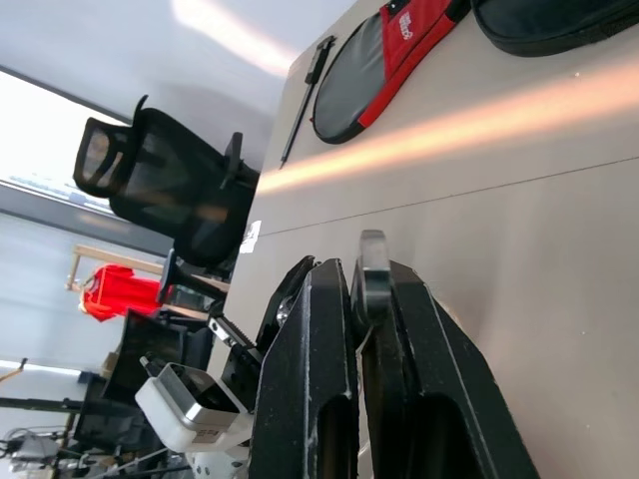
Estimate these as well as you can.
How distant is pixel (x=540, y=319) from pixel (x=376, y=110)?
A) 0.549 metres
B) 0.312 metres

B) 0.312 metres

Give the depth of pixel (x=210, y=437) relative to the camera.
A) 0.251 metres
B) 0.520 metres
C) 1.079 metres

A) 0.251 metres

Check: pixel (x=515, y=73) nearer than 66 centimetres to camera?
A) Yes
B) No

A) Yes

